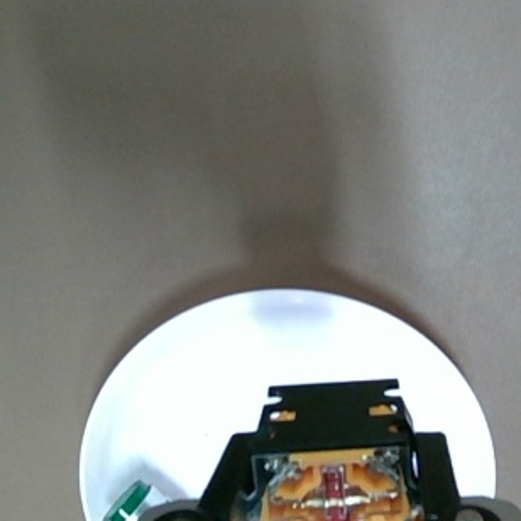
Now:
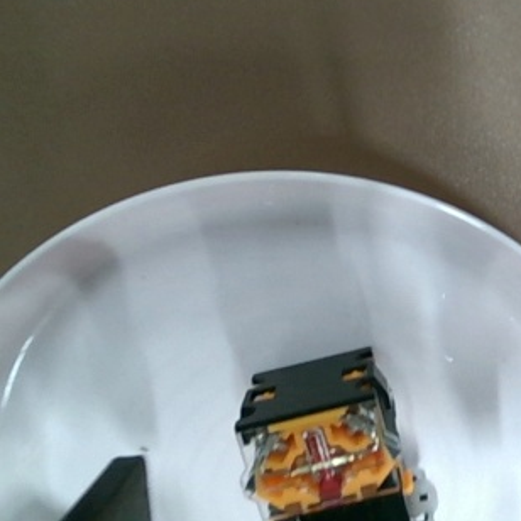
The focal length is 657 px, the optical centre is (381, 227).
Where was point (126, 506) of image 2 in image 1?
on the gripper
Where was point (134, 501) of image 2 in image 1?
on the gripper
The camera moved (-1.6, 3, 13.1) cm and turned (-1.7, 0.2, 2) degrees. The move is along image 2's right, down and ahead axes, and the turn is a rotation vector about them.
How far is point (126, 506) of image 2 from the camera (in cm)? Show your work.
Match in image 1: it moves with the camera, so can't triangulate
Depth ≈ 13.7 cm
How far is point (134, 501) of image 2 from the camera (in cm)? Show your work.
Match in image 1: it moves with the camera, so can't triangulate
Depth ≈ 14.2 cm
